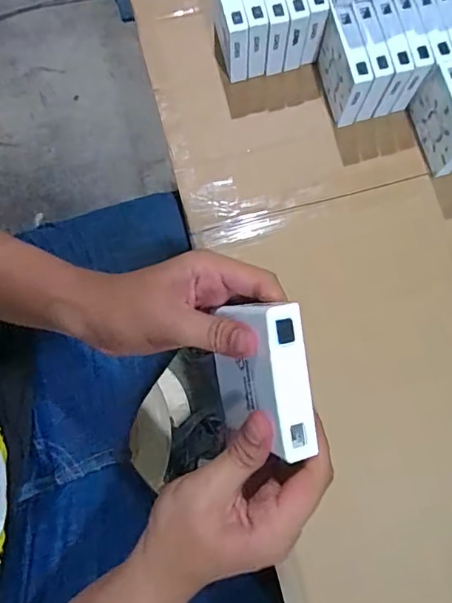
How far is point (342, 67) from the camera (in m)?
0.502
